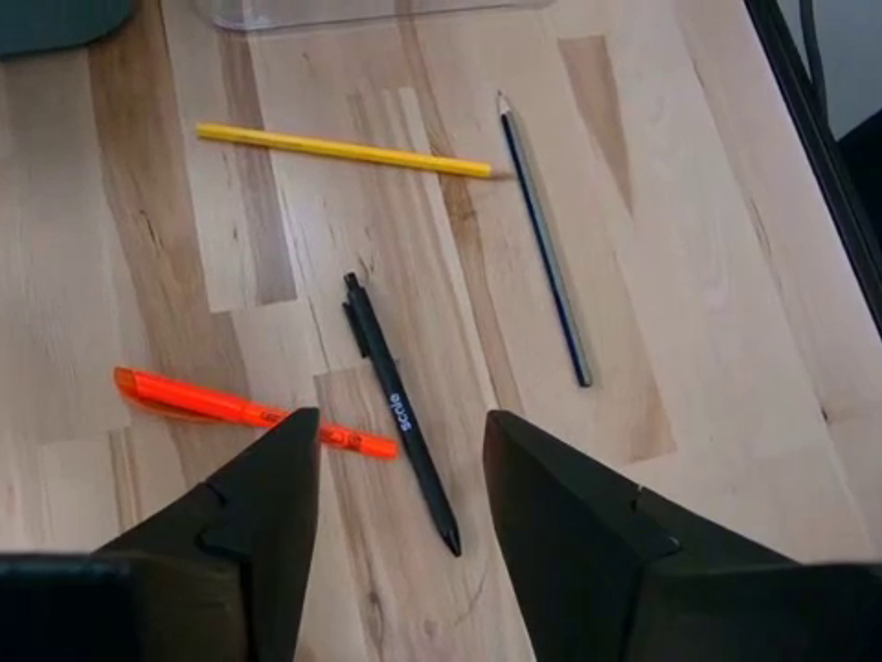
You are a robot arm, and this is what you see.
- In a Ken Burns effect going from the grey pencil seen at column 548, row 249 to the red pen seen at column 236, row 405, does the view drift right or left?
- Left.
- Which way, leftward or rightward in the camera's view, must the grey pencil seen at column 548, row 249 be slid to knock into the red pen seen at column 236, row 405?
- Leftward.
